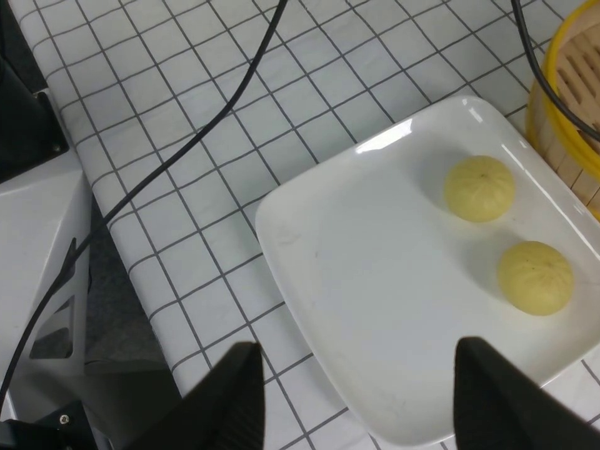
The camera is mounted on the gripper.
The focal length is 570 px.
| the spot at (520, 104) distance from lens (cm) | 51.2 |
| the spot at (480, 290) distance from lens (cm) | 43.4 |
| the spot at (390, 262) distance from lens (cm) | 45.5 |
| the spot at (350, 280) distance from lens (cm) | 45.3 |
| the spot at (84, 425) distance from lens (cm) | 45.7 |
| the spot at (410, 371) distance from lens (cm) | 41.5 |
